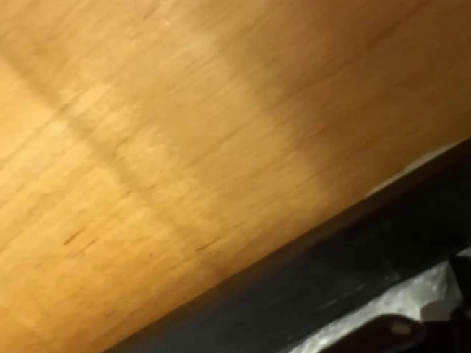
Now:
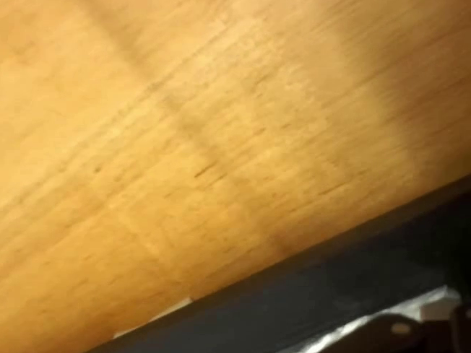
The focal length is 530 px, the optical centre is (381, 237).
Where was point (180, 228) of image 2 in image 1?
[55, 297]
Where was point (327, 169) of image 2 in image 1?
[202, 225]
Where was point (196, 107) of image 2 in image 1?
[56, 175]
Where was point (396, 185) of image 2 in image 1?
[273, 235]
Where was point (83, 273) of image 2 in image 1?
out of view
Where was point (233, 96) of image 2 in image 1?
[94, 161]
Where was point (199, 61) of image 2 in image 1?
[53, 129]
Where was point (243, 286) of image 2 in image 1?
out of view
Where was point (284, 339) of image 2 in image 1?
out of view
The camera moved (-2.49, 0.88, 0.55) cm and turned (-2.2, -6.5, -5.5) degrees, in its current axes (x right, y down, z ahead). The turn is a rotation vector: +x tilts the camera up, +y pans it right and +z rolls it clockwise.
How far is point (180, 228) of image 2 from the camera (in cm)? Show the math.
Match in image 1: (55, 297)
Lens distortion: small
Corrected for the turn = (55, 297) rotated by (2.2, 6.5, 5.5) degrees = (130, 247)
Parallax in x = 130 - 180 = -50 px
Pixels from centre = 130 - 381 = -251 px
Depth = (focal length * move right - pixels from centre * move ahead) / parallax = (530 * (-2.49) - (-251) * 0.55) / (-50) = (-1319.7 - (-138.05)) / (-50) = -1181.65 / (-50) = 23.6 cm
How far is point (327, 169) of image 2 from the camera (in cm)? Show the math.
Match in image 1: (202, 225)
Lens distortion: small
Corrected for the turn = (202, 225) rotated by (2.2, 6.5, 5.5) degrees = (269, 192)
Parallax in x = 269 - 327 = -58 px
Pixels from centre = 269 - 381 = -112 px
Depth = (focal length * move right - pixels from centre * move ahead) / parallax = (530 * (-2.49) - (-112) * 0.55) / (-58) = (-1319.7 - (-61.6)) / (-58) = -1258.1 / (-58) = 21.7 cm
